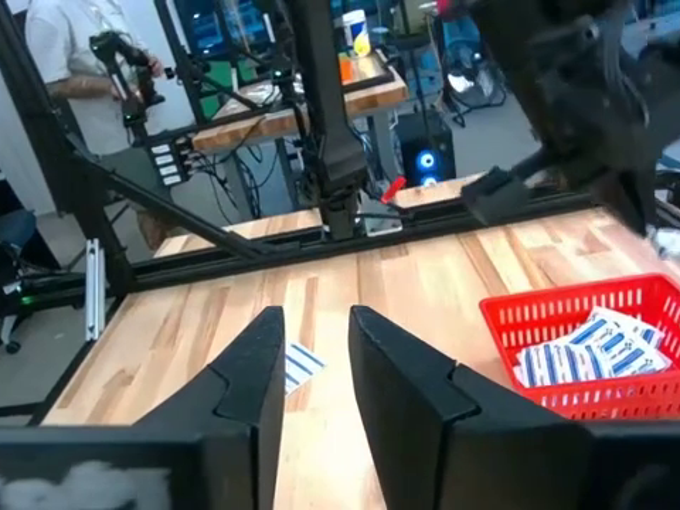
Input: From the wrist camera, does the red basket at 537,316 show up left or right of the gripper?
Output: The answer is right.
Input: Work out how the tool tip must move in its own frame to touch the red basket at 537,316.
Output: Shift 0.222 m to the right, 0.146 m down and 0.273 m forward.
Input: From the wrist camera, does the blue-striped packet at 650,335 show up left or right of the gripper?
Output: The answer is right.
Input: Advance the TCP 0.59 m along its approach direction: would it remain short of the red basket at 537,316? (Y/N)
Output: N
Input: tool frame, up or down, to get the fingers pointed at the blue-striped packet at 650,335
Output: Move down.
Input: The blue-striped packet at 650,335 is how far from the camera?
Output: 0.366 m from the camera.
